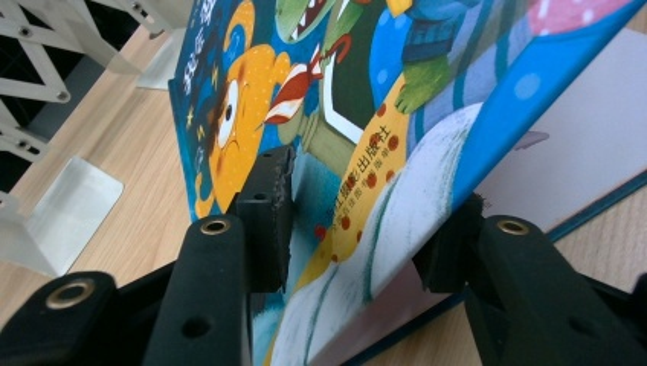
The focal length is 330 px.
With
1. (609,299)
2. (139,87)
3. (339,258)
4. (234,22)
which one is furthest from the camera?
(139,87)

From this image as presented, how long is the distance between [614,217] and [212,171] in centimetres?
17.5

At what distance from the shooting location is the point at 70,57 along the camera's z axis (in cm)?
164.9

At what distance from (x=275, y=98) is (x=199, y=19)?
0.522 feet

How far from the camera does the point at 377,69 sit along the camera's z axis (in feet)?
0.282

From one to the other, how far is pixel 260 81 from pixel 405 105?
9.3 cm

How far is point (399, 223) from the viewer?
0.244ft

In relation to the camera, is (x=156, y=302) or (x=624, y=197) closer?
(x=156, y=302)

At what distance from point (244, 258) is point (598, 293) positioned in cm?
6.8

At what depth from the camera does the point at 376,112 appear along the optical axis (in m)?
0.084

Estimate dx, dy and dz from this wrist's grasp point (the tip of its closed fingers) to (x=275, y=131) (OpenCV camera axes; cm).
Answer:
(-2.9, -2.2, 1.8)

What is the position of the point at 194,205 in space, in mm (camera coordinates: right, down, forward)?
(-78, 13, 199)

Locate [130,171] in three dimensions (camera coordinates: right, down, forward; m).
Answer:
(-0.164, -0.010, 0.280)

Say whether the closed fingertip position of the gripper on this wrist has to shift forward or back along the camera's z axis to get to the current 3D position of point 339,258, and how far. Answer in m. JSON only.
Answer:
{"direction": "back", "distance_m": 0.024}

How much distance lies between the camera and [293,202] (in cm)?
10.8

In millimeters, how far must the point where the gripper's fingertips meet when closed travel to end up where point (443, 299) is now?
53

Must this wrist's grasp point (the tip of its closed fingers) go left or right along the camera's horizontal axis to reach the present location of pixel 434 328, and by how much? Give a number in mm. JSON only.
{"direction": "right", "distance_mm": 29}

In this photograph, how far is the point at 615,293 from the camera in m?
0.061

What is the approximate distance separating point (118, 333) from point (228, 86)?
5.89 inches

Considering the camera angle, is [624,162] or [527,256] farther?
[624,162]

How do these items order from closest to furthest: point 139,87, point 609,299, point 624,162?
point 609,299, point 624,162, point 139,87

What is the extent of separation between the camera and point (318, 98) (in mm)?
106

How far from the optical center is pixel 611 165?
0.113m

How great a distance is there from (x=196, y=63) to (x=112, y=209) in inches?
5.34

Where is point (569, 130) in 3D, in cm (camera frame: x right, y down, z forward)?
(9.4, -2.0, 12.5)

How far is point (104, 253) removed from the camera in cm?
24.0

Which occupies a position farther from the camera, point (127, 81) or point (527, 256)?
point (127, 81)
